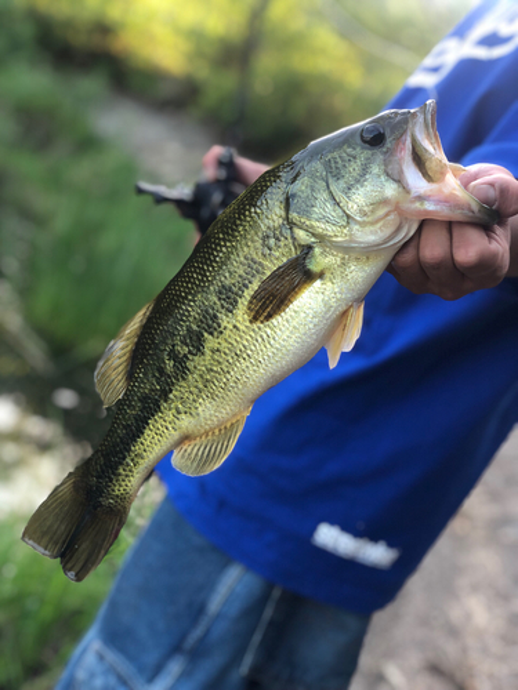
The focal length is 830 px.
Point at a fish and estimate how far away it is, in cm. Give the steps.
Pixel: (250, 316)
Edges: (35, 548), (433, 101)
Apparent span = √((433 − 35)² + (548 − 101)²) = 599 px
Real span ≈ 37.0 cm
Distance = focal length × real span ÷ apparent span = 830 × 37.0 ÷ 599 = 51.3 cm
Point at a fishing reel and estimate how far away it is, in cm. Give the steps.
Pixel: (200, 193)
Edges: (138, 193), (241, 182)
Apparent span = √((241 − 138)² + (193 − 182)²) = 104 px
Real span ≈ 9.5 cm
Distance = focal length × real span ÷ apparent span = 830 × 9.5 ÷ 104 = 75.8 cm
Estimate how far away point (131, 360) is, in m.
0.54
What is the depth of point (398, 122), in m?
0.49
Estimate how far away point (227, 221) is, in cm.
51.8
